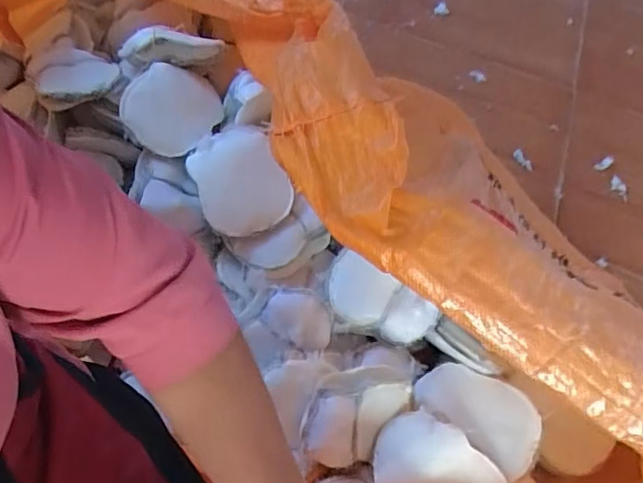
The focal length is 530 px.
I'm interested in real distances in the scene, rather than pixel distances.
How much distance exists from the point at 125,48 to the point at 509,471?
85.1cm

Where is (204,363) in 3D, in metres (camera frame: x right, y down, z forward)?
(-0.077, 0.080, 0.340)

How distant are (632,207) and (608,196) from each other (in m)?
0.055

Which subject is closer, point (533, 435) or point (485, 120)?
point (533, 435)

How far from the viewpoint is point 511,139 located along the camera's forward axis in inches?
56.71

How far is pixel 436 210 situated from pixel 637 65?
1559 millimetres

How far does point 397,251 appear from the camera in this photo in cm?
43.3

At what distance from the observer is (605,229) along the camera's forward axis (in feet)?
4.311

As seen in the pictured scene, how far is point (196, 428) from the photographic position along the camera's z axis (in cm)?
34.3

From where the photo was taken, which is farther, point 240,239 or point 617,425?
point 240,239

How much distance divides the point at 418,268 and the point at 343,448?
43.8 centimetres

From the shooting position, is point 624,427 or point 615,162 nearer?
point 624,427

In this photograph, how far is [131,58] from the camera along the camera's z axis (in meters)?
0.824

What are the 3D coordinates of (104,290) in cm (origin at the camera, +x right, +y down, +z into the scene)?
(-13.1, 3.0, 30.5)

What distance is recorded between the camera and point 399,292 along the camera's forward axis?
860 millimetres

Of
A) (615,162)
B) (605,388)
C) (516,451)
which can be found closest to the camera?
(605,388)

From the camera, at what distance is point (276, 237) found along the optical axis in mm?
833

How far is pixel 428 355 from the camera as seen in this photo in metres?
0.912

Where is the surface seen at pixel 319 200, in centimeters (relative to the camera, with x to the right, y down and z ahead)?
(-0.4, -3.5, 45.1)

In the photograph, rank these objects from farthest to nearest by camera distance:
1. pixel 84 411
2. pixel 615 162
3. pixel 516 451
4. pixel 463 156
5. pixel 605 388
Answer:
pixel 615 162 > pixel 463 156 > pixel 516 451 > pixel 605 388 > pixel 84 411

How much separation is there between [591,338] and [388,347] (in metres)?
0.430

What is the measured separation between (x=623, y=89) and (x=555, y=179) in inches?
18.15

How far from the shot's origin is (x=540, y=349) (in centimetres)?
44.0
